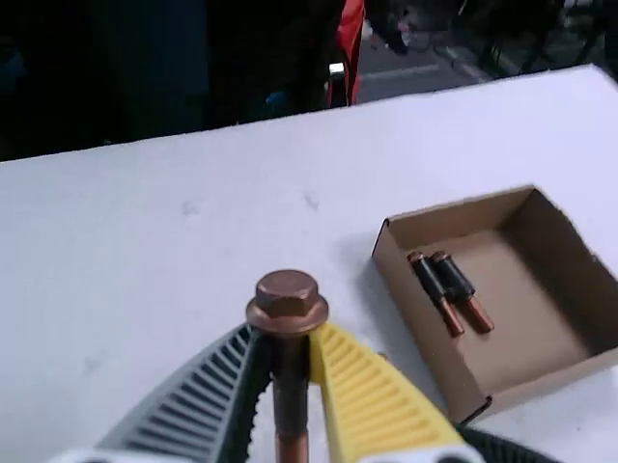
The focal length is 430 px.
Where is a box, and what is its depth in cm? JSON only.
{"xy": [547, 293], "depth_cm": 37.9}
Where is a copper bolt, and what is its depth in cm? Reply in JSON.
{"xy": [288, 308], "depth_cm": 11.0}
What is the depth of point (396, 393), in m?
0.09
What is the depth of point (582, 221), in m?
0.44
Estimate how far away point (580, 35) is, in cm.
208.8
